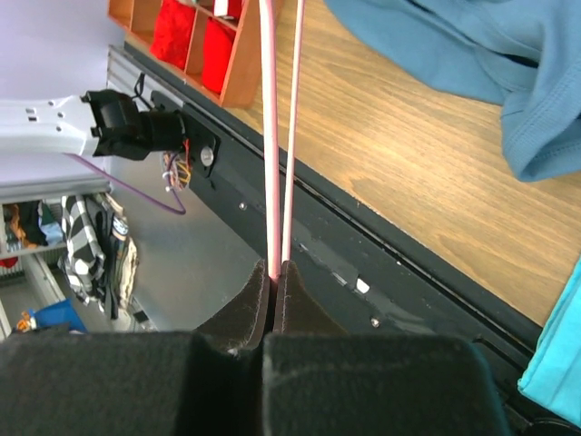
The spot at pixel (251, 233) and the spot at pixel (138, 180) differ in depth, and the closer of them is the spot at pixel (251, 233).
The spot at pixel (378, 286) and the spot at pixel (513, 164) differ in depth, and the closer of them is the spot at pixel (513, 164).
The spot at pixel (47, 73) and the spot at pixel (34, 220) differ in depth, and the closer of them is the spot at pixel (47, 73).
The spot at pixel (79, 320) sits 1785 millimeters from the camera.
